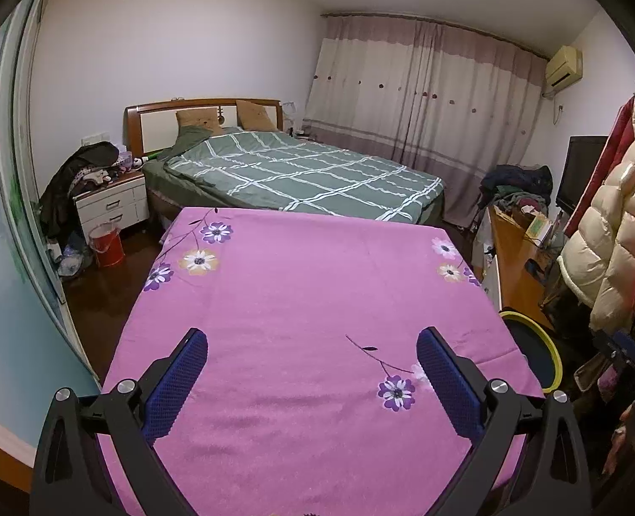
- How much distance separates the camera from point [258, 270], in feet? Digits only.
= 1.4
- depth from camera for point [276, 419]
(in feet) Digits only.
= 0.7
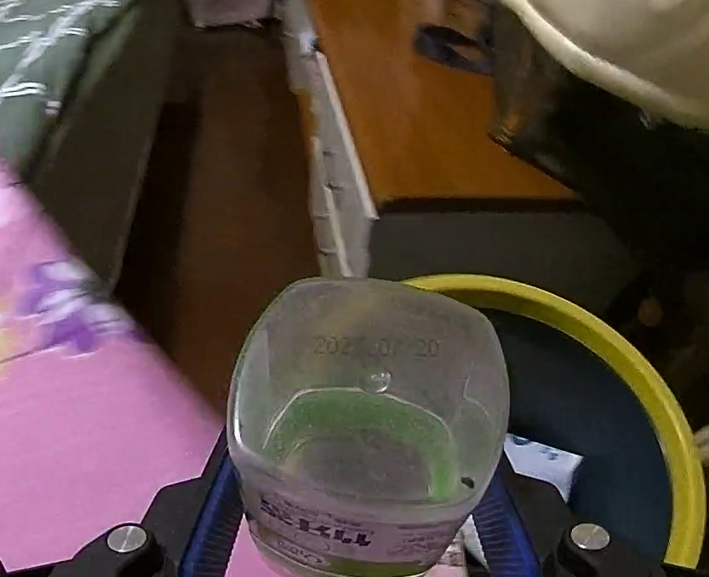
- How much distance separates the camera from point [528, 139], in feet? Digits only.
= 2.1
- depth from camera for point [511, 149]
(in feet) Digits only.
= 2.2
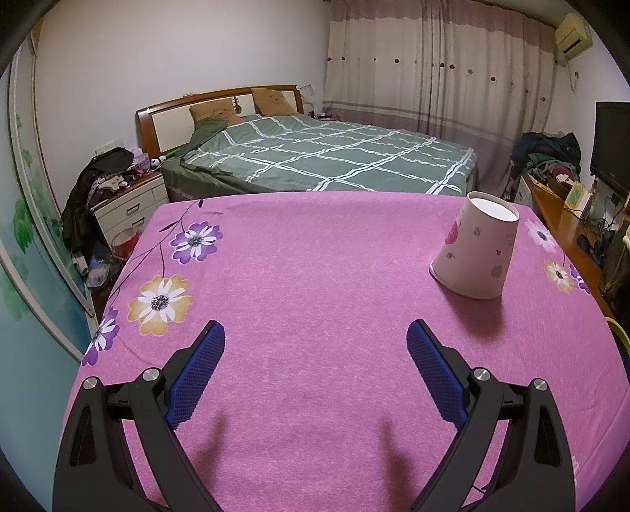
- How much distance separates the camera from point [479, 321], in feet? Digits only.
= 0.6
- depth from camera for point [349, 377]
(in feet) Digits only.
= 0.5
